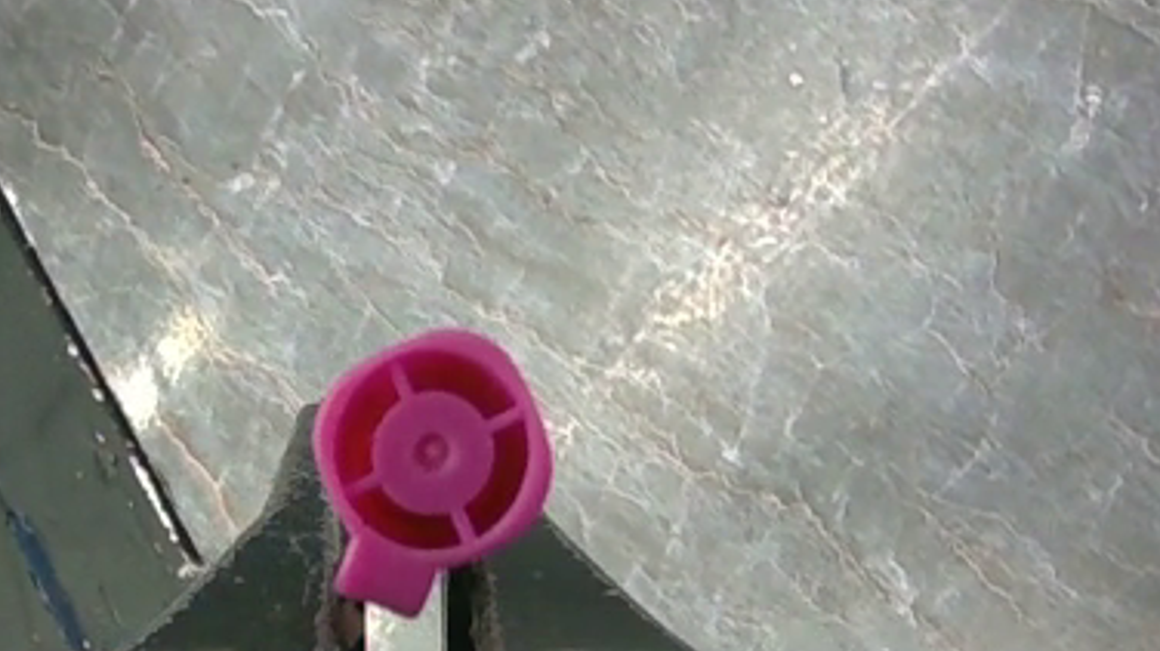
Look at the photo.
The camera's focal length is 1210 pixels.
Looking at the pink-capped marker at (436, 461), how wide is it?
To fit around the pink-capped marker at (436, 461), the fingers should spread 1.7 cm.
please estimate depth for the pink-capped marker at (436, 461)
The pink-capped marker at (436, 461) lies at roughly 9.1 cm from the camera.
